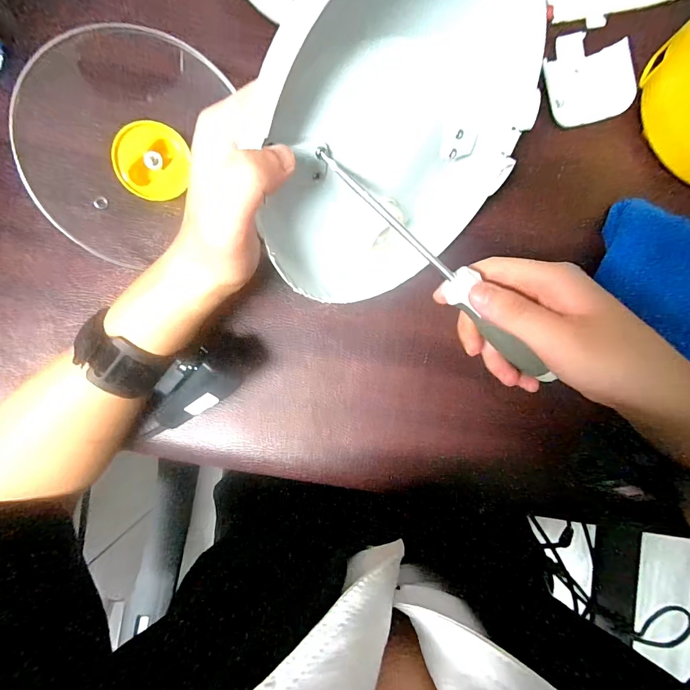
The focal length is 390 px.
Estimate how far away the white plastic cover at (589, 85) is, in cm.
35.0
